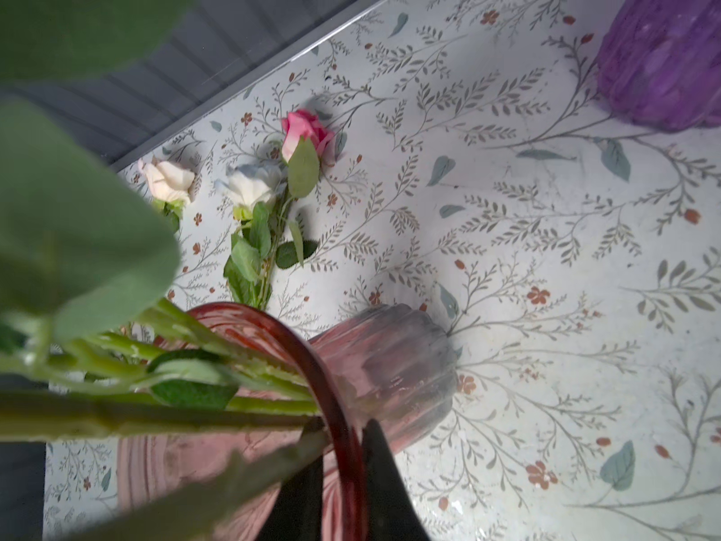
Out of the point at (550,484) and the point at (504,154), which is closer in? Tell me briefly. The point at (550,484) is in front.
What's the range from the camera to the point at (472,149)? Answer in centimetres. A rough figure will do. Tell me briefly. Roughly 29 cm.
Quick one: depth of the point at (608,188)? Answer in centimetres. A rough figure will do. Tell me briefly. 24 cm.
the camera and the point at (610,107) less than 60 cm apart? yes
Can you tell how far the point at (538,161) is from the camera? Answer in centimetres. A rough figure will do. Tell me briefly. About 26 cm.
how far is it the point at (610,107) to the point at (538,161)
Answer in centimetres. A rough figure will do. Tell me briefly. That's roughly 6 cm.
How far away from the viewer does the point at (502,174) sit? Answer in centimetres. A rough figure will do. Tell me briefly. Depth: 27 cm.
Taking depth into account, what's the distance between the point at (608,188) and the point at (550,484)? Answer in centimetres. A rough figure will do. Tell me briefly. approx 21 cm
